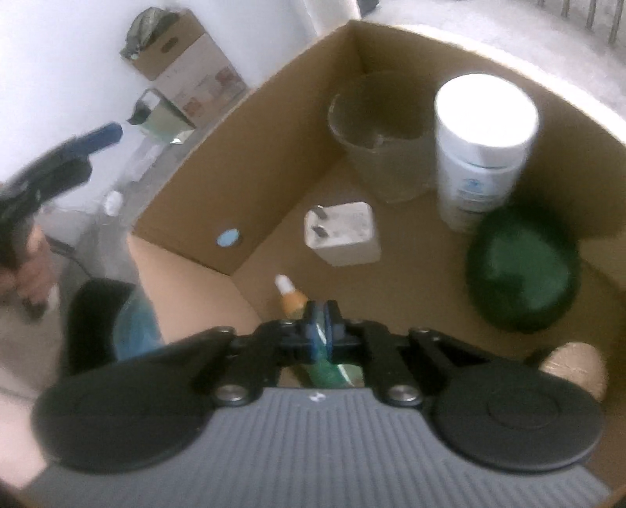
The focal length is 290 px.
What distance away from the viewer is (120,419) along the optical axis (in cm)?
4.2

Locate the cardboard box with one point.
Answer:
[250, 156]

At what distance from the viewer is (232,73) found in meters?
1.139

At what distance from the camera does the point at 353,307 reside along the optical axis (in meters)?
0.249

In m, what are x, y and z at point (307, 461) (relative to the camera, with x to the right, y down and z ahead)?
(-0.002, 0.039, 0.042)

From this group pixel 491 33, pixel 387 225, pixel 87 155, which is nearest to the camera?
pixel 87 155

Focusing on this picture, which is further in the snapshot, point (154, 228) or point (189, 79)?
point (189, 79)

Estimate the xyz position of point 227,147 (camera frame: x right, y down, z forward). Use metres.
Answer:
(-0.069, -0.074, 0.203)

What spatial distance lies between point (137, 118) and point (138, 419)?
61.90 inches

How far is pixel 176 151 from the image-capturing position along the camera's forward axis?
4.408 ft

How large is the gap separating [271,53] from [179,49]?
39.5cm

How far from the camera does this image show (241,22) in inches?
31.18

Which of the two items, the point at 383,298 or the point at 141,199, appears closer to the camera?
the point at 383,298

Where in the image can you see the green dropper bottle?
(292,299)

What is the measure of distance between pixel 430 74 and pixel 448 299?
0.183m

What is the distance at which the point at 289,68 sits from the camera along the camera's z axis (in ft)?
0.618

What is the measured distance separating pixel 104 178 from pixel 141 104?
59.3cm

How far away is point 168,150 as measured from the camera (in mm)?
1370

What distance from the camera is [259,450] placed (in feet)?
0.143
